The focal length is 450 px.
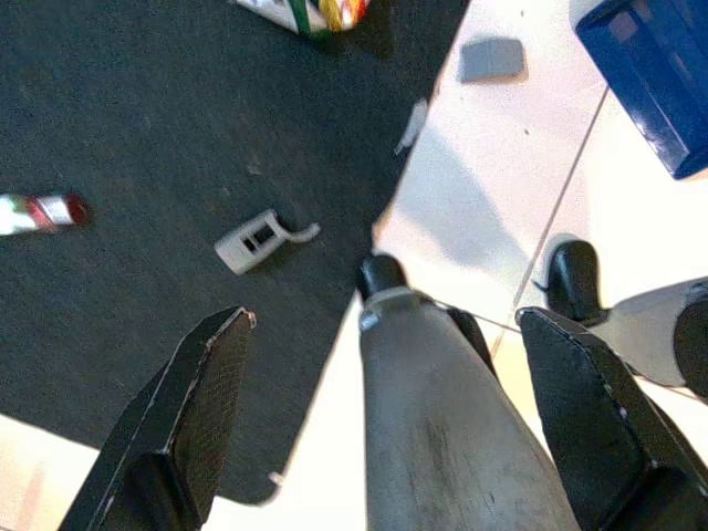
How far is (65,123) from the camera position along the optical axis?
625 millimetres

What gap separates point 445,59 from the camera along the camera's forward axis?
622mm

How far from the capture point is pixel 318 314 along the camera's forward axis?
0.65 metres

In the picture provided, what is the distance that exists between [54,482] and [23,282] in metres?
0.32

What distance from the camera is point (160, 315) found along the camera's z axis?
0.65m

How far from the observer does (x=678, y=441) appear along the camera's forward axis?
0.07m

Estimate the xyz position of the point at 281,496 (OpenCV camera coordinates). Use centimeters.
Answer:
(-11.1, 34.2, 67.7)

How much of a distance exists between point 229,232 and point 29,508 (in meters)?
0.55

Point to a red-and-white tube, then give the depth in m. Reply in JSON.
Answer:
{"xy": [40, 210], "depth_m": 0.603}

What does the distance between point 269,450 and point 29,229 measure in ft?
1.51

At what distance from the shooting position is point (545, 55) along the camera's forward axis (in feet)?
2.06

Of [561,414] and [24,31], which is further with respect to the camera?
[24,31]

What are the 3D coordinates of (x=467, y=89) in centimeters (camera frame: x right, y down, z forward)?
(15.5, -24.8, 62.6)

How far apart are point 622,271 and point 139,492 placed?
72.6 cm

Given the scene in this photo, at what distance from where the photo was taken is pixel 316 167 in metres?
0.63

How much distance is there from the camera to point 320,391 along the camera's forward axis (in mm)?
658
